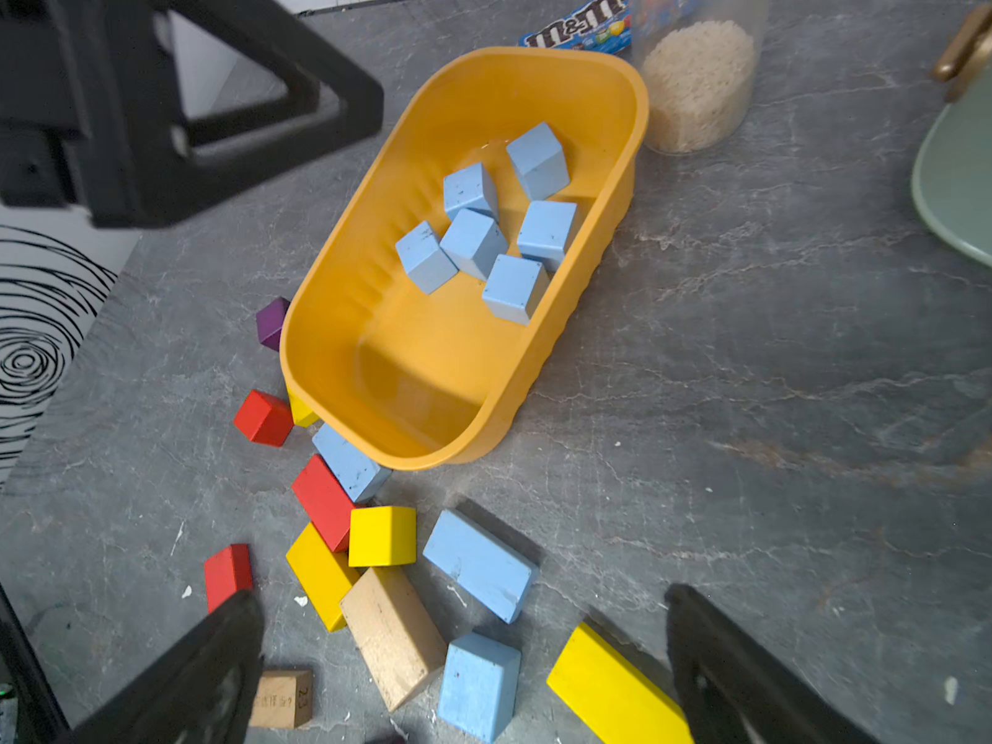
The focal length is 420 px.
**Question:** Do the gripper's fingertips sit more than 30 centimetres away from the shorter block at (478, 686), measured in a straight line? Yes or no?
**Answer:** No.

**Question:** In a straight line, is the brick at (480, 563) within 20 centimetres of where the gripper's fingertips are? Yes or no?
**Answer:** Yes.

